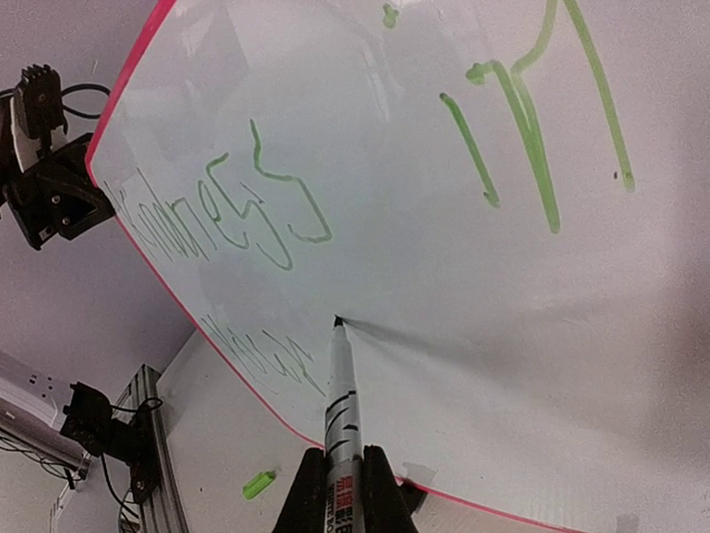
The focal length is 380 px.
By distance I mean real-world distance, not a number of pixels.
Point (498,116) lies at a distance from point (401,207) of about 1.4 in.
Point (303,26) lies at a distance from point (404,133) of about 1.3 in.
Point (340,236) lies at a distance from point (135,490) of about 23.1 in.
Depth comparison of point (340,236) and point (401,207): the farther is point (340,236).
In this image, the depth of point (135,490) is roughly 17.8 in.
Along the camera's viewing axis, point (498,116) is 2.6 in out.
